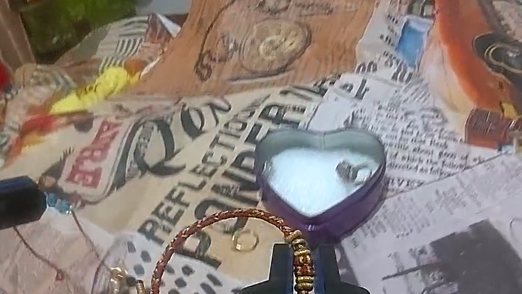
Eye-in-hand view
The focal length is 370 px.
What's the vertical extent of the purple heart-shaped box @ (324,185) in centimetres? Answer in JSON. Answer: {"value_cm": 2.8}
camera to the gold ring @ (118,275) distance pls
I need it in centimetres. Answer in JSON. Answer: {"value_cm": 22.1}
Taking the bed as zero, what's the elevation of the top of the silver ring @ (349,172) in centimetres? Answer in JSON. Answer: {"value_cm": 2.6}
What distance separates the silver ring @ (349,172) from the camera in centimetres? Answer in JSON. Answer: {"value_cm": 26.4}
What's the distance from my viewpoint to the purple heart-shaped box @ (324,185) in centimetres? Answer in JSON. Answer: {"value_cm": 25.9}
